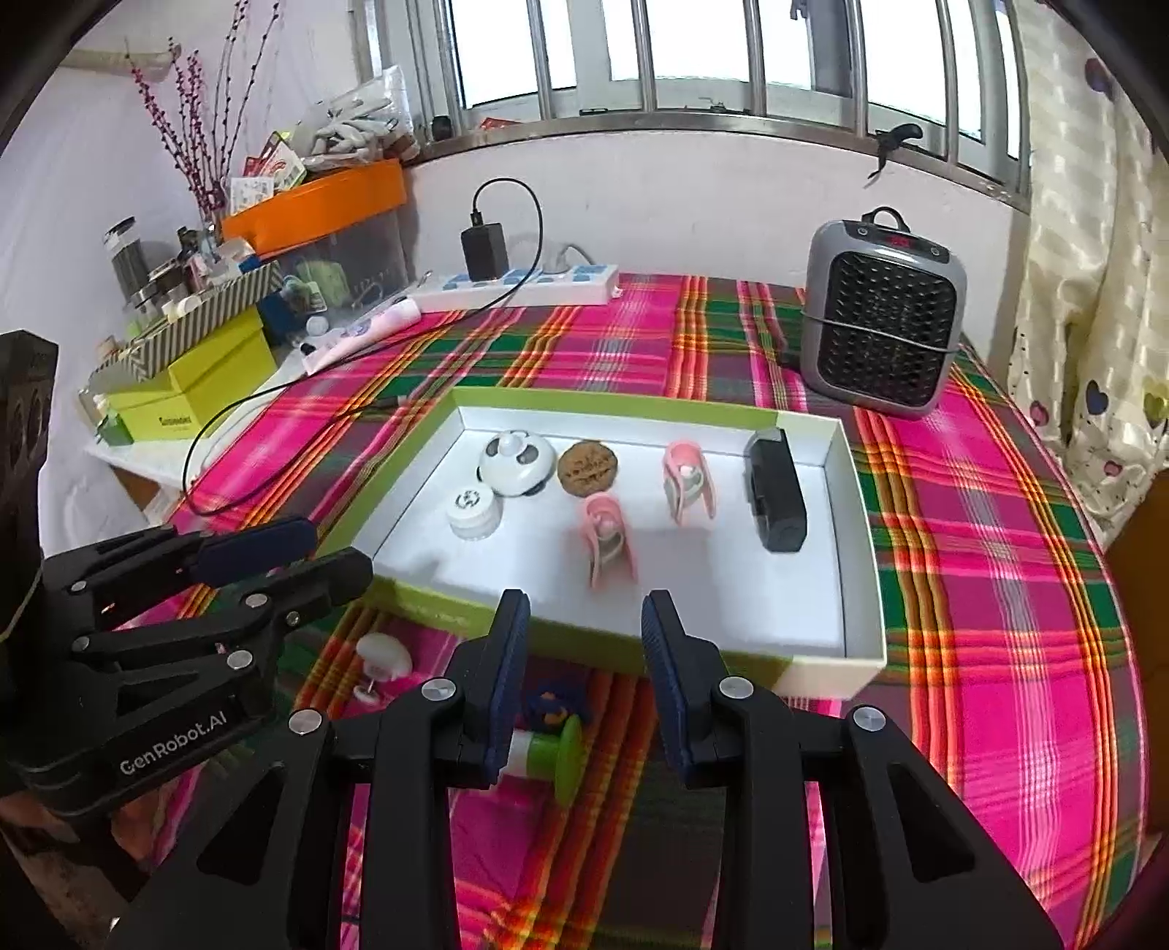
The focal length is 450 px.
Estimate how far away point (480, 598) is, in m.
0.20
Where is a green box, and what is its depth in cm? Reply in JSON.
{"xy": [221, 370], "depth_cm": 37.3}
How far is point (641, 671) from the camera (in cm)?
16.2
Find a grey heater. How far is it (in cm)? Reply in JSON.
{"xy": [886, 294], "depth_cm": 21.9}
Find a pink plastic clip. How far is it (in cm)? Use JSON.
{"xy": [687, 476], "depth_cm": 22.7}
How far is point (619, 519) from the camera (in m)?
0.21
